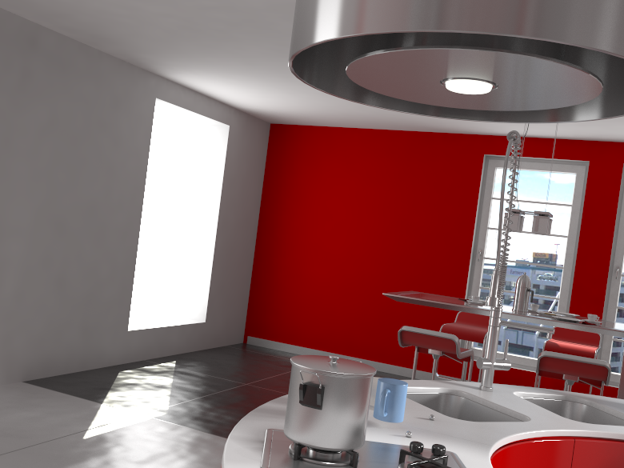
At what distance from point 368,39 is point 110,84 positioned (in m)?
4.64

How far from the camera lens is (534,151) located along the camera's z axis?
23.4 ft

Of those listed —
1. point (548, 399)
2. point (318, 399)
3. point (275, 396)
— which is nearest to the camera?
point (318, 399)

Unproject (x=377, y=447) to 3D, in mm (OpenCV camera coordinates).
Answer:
(152, 497, 1644)

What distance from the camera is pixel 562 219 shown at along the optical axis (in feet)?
23.3

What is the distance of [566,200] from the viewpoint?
23.3 feet

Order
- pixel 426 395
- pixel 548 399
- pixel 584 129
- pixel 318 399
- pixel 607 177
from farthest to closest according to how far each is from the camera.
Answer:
pixel 607 177 → pixel 584 129 → pixel 548 399 → pixel 426 395 → pixel 318 399

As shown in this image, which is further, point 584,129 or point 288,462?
point 584,129

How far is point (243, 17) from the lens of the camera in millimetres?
4266

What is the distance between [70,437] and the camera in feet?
13.5

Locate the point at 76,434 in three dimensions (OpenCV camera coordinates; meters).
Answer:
(-1.41, 1.20, 4.17)

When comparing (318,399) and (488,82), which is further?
(318,399)

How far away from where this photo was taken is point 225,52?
518 cm

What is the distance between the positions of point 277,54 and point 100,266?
2.32m

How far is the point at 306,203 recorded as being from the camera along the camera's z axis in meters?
8.09

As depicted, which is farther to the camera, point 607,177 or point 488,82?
point 607,177

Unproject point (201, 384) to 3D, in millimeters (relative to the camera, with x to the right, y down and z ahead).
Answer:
(-931, 1264, 5908)

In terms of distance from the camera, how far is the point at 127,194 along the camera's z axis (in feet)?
20.0

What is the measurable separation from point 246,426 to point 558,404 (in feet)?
4.83

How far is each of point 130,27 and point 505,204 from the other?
166 inches

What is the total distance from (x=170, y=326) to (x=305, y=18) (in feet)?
19.9

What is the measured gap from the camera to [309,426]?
1.46 metres

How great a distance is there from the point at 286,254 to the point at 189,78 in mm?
2614
